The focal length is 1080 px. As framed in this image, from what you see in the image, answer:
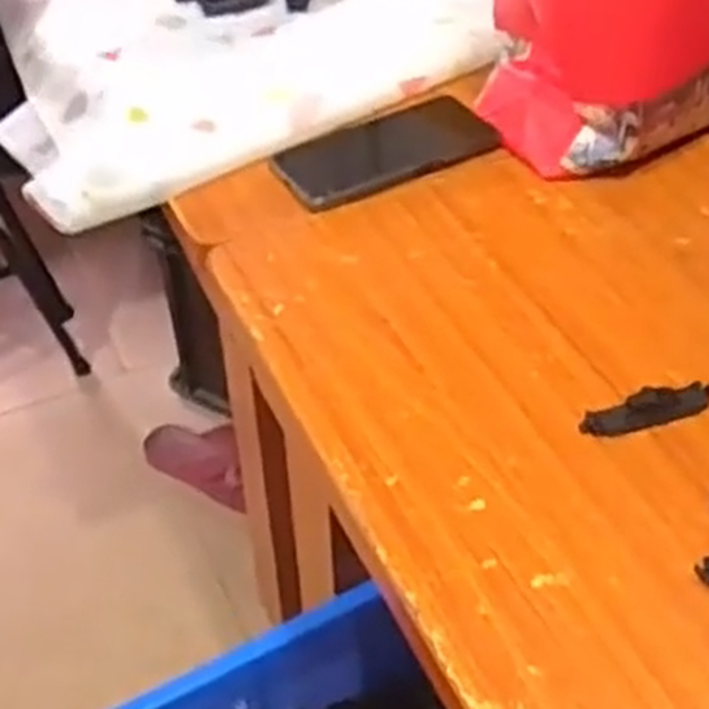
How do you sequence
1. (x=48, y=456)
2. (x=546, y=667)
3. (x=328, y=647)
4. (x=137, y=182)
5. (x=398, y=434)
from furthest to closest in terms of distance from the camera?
(x=48, y=456), (x=328, y=647), (x=137, y=182), (x=398, y=434), (x=546, y=667)

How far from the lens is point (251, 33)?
94.9 centimetres

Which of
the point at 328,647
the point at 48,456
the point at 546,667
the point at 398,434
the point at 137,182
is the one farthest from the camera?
the point at 48,456

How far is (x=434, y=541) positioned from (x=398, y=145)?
353 mm

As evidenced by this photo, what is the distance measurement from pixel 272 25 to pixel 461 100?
21.4 centimetres

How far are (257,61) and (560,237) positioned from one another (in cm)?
31.3

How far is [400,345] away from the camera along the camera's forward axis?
2.236 ft

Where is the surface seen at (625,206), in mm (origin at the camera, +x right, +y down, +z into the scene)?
(194, -106, 774)

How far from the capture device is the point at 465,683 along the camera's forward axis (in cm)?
51.9

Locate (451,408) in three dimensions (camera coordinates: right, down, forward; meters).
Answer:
(0.058, 0.032, 0.646)

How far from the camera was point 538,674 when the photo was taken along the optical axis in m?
0.522

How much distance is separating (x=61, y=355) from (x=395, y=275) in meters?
0.869

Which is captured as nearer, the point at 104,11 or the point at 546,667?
the point at 546,667

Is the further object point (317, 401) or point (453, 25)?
point (453, 25)

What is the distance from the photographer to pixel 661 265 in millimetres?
730

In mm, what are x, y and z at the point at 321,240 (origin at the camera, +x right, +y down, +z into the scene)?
(-23, -79, 747)

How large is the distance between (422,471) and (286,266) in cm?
19.0

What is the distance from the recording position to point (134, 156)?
2.534 feet

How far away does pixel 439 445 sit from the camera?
2.055 ft

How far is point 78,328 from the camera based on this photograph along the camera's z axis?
1533mm

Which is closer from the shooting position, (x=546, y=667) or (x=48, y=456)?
(x=546, y=667)

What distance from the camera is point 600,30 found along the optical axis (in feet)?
2.396

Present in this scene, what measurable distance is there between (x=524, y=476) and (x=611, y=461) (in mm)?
51
